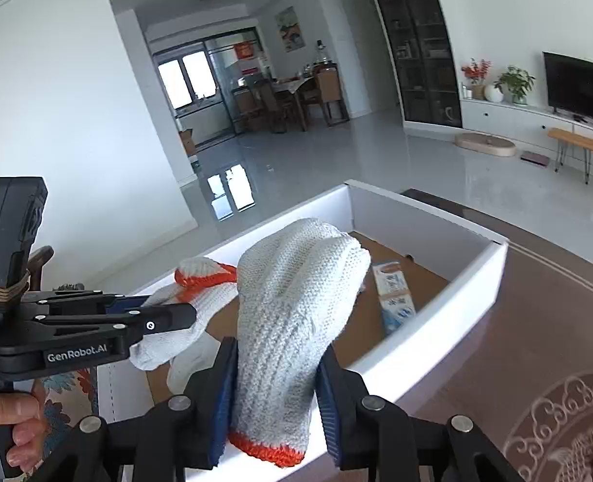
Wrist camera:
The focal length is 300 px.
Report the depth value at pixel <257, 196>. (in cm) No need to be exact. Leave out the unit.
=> 237
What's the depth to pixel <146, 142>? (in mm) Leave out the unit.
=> 1708
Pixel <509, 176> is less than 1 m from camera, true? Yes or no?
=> No
